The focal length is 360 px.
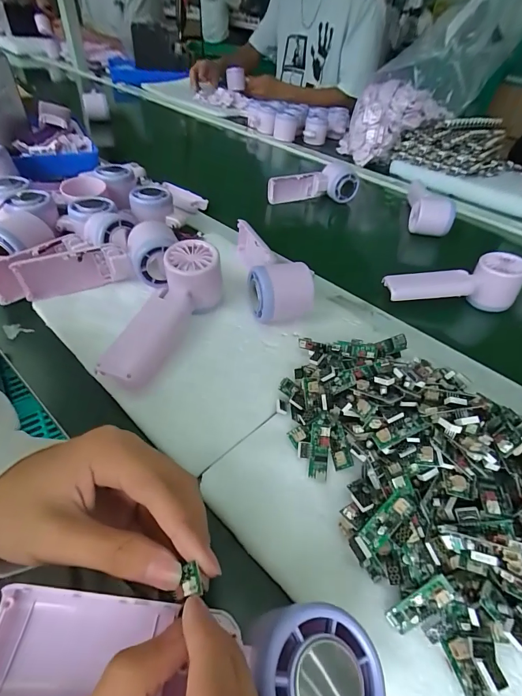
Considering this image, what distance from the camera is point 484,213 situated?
647mm

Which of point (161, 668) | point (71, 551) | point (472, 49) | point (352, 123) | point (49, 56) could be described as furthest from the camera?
point (49, 56)

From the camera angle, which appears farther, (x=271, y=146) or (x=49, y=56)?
(x=49, y=56)

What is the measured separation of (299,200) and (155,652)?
64.9 cm

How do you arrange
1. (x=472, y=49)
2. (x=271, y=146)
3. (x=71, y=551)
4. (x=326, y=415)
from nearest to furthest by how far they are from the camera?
(x=71, y=551) → (x=326, y=415) → (x=472, y=49) → (x=271, y=146)

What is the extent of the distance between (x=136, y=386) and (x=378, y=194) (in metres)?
0.781

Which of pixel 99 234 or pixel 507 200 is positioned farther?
pixel 507 200

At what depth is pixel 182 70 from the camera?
1097 mm

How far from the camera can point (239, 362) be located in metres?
0.335

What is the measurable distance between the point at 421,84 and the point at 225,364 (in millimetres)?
703

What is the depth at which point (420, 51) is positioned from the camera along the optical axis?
0.683 metres

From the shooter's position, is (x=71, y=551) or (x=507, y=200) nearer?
(x=71, y=551)

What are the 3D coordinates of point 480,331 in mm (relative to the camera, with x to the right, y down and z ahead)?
(289, -20, 468)

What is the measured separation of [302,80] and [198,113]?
1.430ft

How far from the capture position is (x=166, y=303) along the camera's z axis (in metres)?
0.351

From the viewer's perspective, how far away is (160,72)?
3.779 feet

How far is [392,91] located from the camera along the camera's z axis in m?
0.775

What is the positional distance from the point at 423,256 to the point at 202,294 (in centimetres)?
46.4

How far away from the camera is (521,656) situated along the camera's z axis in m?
0.189

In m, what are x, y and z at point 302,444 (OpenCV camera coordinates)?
(0.031, 0.072, 0.264)

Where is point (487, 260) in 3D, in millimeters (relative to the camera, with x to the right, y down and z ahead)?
(272, -105, 430)

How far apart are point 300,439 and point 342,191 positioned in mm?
540

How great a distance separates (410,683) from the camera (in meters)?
0.179
